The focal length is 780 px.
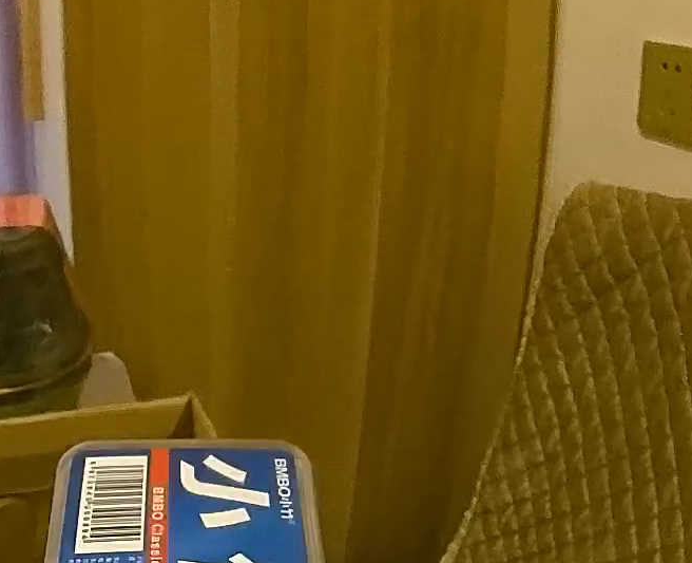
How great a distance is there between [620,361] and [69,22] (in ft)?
1.793

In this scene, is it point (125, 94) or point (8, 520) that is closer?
point (8, 520)

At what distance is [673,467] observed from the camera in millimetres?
593

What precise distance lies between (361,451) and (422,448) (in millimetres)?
83

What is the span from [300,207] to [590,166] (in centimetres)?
29.9

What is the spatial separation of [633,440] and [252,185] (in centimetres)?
40.4

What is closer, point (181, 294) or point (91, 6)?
point (91, 6)

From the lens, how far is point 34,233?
1.592 ft

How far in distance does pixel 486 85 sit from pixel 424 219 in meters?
0.154

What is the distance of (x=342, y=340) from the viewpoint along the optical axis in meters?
0.814

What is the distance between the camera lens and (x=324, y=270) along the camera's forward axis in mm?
780

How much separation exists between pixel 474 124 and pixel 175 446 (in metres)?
0.700

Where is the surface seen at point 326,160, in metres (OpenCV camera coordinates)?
(-0.016, -0.114, 0.743)

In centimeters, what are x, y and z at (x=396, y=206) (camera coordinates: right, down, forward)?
(5.1, -7.5, 79.2)

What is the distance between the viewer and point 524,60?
0.799 m

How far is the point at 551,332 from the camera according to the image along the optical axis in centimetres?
74.6

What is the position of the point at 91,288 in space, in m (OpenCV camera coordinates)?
(-0.228, 0.004, 0.690)

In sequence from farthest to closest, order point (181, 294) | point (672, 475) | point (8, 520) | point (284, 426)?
point (284, 426) → point (181, 294) → point (672, 475) → point (8, 520)

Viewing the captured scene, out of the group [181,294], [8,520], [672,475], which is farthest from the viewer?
[181,294]

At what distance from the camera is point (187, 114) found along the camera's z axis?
67.8 cm

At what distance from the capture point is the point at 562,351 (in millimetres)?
732

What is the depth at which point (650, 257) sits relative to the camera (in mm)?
643

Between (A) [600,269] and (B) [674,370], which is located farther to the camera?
(A) [600,269]
